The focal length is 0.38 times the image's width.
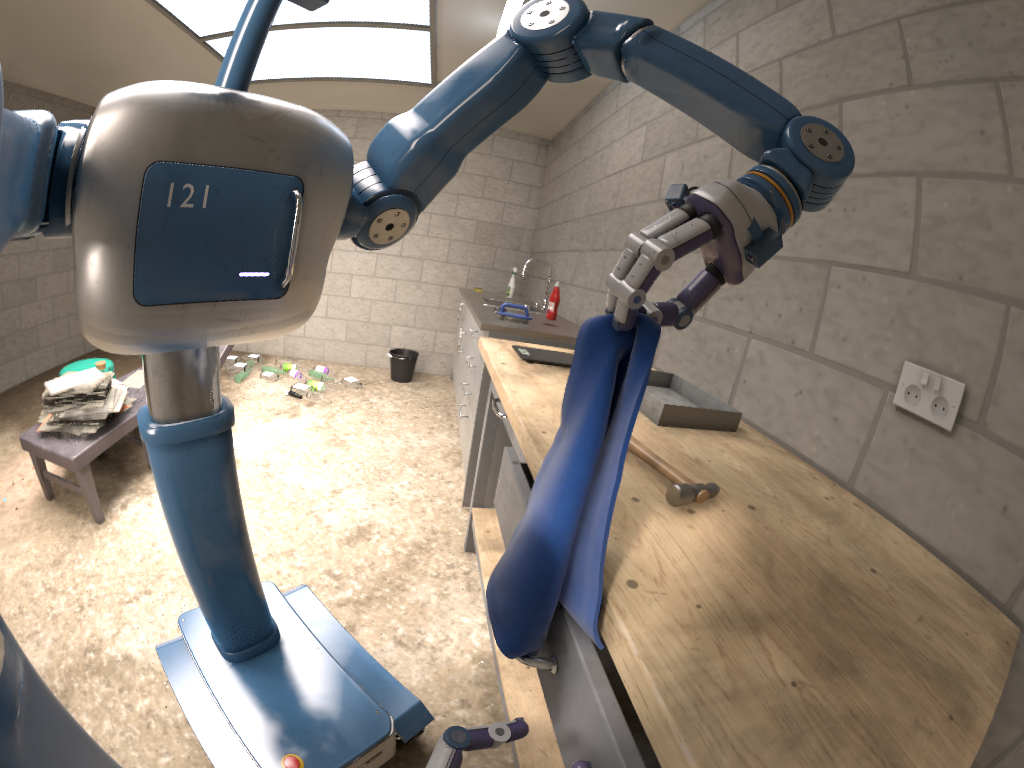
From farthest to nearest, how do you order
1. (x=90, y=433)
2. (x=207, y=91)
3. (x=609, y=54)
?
(x=90, y=433)
(x=609, y=54)
(x=207, y=91)

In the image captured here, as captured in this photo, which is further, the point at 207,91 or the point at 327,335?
the point at 327,335

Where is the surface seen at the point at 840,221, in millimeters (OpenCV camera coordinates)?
(753, -372, 613)

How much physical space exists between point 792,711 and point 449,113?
655mm

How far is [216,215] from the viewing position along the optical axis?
0.243m

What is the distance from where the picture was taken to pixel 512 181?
341.6cm

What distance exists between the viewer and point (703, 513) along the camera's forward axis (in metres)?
0.455

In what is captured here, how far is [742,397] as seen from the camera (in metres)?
0.939

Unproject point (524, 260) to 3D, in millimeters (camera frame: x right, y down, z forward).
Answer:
(122, -1208, 3685)

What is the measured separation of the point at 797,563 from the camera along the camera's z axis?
0.353 meters

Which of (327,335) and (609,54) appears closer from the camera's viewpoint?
(609,54)

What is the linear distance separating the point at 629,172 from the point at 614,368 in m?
1.837

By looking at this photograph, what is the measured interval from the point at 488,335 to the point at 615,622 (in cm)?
142.7

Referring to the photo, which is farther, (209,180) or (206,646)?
(206,646)

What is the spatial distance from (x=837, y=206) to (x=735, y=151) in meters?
0.481

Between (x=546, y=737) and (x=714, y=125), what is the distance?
3.576 feet

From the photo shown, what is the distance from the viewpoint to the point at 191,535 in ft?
1.536

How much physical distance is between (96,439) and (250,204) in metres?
1.682

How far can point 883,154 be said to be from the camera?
45.7 centimetres

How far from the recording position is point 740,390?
95.0 centimetres

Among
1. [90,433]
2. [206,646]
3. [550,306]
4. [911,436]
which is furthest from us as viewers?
[550,306]

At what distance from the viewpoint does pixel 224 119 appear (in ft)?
0.700

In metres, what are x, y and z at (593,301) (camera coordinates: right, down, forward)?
(0.440, -0.445, 2.041)
